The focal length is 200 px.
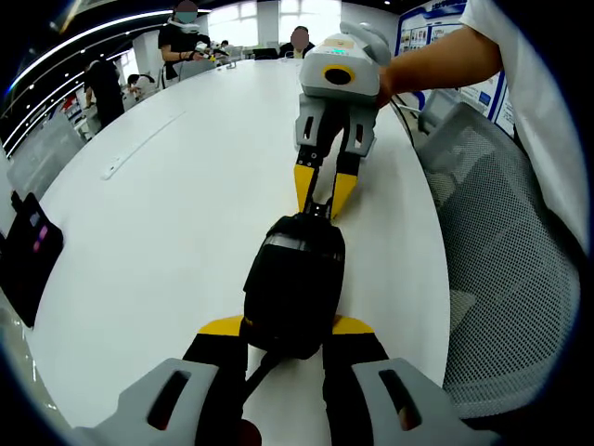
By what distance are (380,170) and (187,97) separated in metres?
0.72

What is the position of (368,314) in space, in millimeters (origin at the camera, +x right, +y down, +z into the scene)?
(67, 77, 149)

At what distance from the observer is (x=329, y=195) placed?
0.23 meters

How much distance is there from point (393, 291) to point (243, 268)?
14.2cm

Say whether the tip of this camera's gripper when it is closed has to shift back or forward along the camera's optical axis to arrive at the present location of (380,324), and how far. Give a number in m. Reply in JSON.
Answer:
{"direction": "forward", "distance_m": 0.027}

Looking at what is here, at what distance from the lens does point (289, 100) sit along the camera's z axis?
44.0 cm

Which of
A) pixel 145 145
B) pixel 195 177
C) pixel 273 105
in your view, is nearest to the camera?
pixel 195 177

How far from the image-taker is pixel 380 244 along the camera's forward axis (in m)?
0.19

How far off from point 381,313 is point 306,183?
0.480 feet

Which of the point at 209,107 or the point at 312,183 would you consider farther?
the point at 209,107

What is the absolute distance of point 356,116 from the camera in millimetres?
178

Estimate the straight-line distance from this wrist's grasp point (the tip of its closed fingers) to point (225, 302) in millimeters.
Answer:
73

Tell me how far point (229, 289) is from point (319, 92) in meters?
0.20

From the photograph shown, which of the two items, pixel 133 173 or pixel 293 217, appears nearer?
pixel 293 217

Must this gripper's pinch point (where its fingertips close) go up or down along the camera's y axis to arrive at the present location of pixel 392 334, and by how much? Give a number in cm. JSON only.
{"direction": "down", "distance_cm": 3.7}

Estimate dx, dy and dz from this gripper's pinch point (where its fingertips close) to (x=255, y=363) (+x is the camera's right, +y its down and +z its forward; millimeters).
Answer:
(-32, 49, 9)

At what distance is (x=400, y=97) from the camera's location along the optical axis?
234.0 centimetres

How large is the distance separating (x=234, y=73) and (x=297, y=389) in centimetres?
117.9

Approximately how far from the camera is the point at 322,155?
20.2 centimetres

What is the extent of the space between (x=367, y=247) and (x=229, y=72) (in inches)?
45.28

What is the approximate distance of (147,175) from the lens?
26.3 centimetres

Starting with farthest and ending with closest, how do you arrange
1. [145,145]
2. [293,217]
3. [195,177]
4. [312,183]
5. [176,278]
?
[145,145] > [195,177] > [312,183] > [176,278] > [293,217]

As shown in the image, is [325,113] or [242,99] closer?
[325,113]

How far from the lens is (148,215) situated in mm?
211

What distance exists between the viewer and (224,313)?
14.8 cm

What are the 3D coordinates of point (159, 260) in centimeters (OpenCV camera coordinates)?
(-14.2, 3.7, 17.4)

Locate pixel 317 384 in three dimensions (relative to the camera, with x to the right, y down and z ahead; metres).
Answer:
(0.020, 0.123, 0.115)
